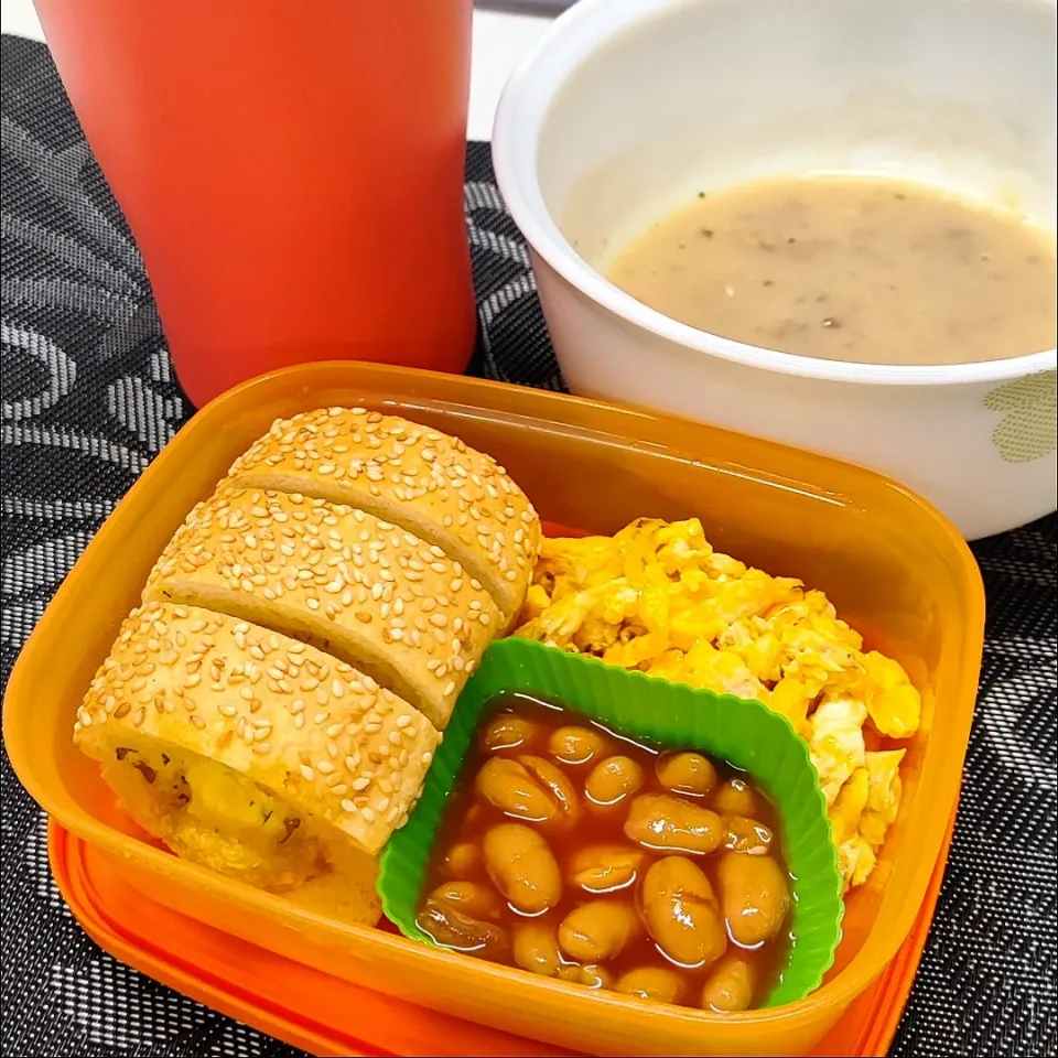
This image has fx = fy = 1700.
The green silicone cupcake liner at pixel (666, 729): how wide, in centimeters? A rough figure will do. Looks like 6 centimeters.
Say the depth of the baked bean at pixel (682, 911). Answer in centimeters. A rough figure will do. It's roughly 24 centimeters from the lens.
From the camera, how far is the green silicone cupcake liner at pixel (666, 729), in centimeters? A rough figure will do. 27 centimeters.
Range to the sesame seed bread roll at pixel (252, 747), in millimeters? It's 239 millimeters away.
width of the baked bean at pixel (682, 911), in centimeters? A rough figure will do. I'd say 1 centimeter.
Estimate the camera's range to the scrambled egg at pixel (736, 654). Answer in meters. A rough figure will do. Estimated at 0.27 meters.
